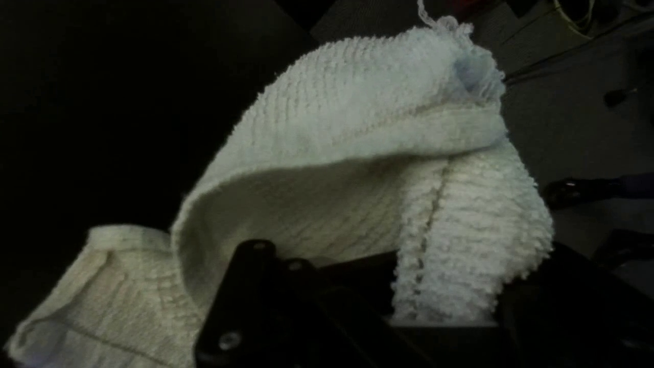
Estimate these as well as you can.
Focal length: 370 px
larger camera distance the point at (380, 31) or the point at (571, 188): the point at (571, 188)
distance from camera to the point at (576, 196): 1.3 meters
measured distance the point at (571, 188) to the point at (380, 31): 0.9 meters
camera depth of the point at (576, 185): 1.3 meters
